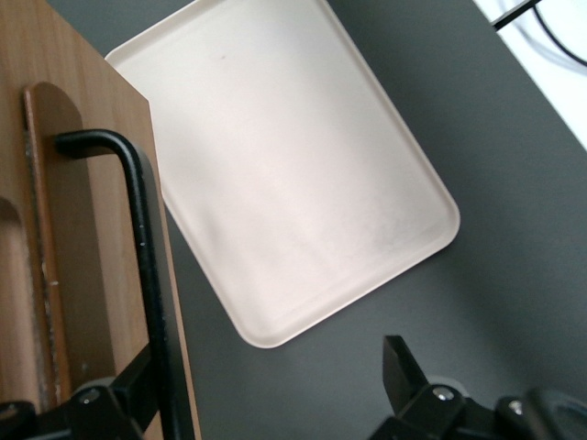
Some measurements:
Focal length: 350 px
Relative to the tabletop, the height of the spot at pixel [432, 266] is 0 inches.
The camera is 15 inches above the tabletop.
